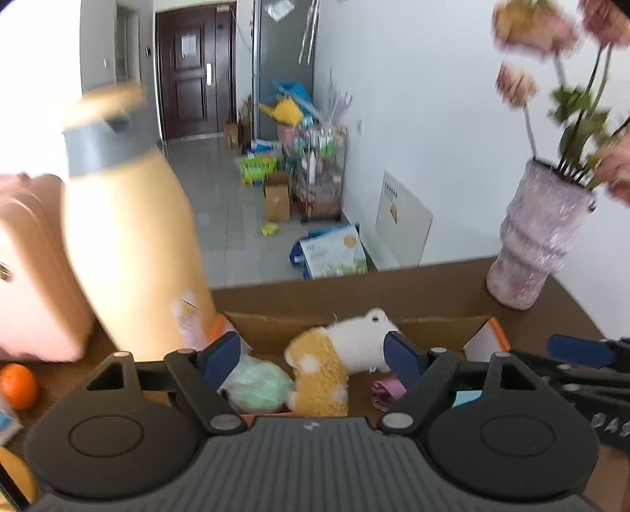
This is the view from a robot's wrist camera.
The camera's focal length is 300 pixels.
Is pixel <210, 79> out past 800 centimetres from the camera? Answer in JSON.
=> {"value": false}
